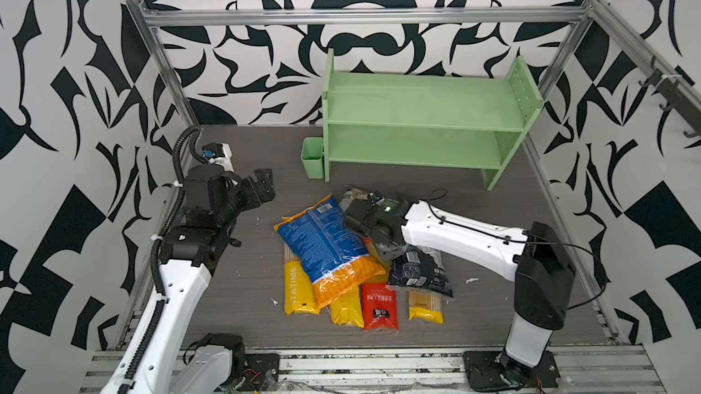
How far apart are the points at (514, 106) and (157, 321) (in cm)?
90.6
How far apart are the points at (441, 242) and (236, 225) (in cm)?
38.1
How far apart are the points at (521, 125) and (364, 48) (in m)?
0.496
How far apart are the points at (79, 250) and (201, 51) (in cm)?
61.9
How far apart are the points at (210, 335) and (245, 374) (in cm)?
13.9
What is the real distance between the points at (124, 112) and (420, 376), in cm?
95.5
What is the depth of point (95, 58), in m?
0.785
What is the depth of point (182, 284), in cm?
47.4
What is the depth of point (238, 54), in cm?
105.5
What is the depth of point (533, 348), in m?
0.594
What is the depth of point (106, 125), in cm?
83.3
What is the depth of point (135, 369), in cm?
40.0
